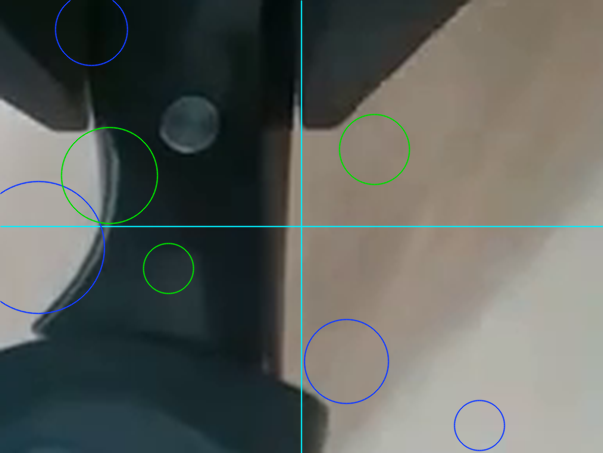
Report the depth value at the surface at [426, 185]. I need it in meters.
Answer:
About 0.154 m
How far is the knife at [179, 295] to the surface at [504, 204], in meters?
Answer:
About 0.073 m
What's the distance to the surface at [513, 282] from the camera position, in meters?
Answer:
About 0.148 m
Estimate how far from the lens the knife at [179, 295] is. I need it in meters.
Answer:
About 0.089 m
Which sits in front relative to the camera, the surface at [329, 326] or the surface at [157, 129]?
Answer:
The surface at [157, 129]
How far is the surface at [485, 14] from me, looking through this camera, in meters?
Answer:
About 0.149 m
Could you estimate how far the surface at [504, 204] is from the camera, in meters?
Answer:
About 0.149 m
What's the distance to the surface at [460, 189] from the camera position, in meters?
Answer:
About 0.151 m
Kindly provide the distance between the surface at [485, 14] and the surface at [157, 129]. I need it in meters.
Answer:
About 0.073 m
